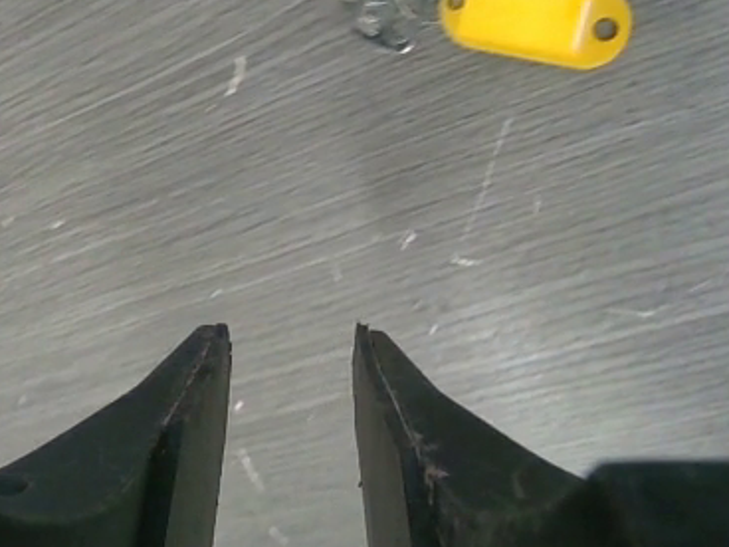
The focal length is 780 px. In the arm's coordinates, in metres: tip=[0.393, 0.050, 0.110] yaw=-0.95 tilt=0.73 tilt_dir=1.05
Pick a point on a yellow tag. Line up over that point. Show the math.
Yellow tag: at (448, 0)
Going straight down, the gripper lands at: (402, 247)
Gap right in the image: about 0.012 m
Gap up in the image: about 0.070 m
Image right, in the arm's axes = (cos(yaw), sin(yaw)) = (cos(-0.95), sin(-0.95)) = (0.582, -0.813)
Image up, in the arm's axes = (-sin(yaw), cos(yaw)) = (0.813, 0.582)
Move = gap right * image right + gap up * image up = 0.012 * (0.582, -0.813) + 0.070 * (0.813, 0.582) = (0.064, 0.031) m
Goal = tip + move = (0.393, 0.050) + (0.064, 0.031) = (0.457, 0.081) m
Length of the move = sqrt(0.064^2 + 0.031^2) = 0.071 m
Lined up to begin with (within 0.02 m)? 0.071 >= 0.02, so no
